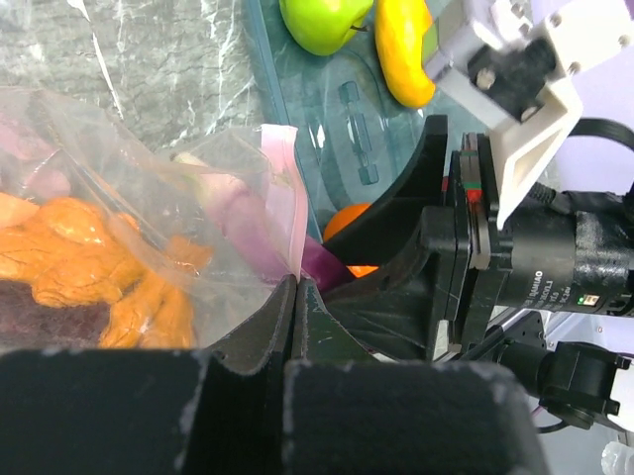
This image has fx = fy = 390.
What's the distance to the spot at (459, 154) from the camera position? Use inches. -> Looks like 6.9 in.
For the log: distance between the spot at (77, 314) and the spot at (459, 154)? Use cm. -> My estimate is 24.1 cm.
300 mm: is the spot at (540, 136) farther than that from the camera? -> Nope.
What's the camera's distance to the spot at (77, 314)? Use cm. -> 24.2 cm or so.
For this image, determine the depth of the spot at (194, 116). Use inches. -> Maybe 12.5 in.
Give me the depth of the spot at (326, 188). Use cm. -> 38.3 cm from the camera.
